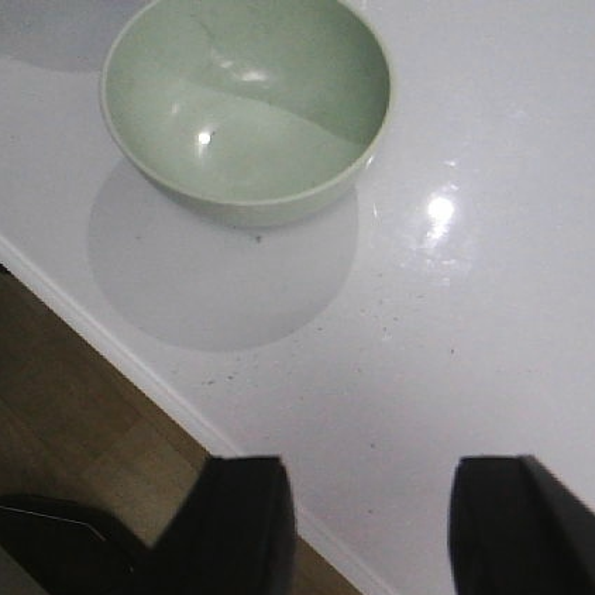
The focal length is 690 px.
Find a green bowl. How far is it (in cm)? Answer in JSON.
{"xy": [248, 105], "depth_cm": 37.4}
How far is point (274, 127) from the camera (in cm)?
37.4
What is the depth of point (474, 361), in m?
0.34
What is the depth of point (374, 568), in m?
0.30
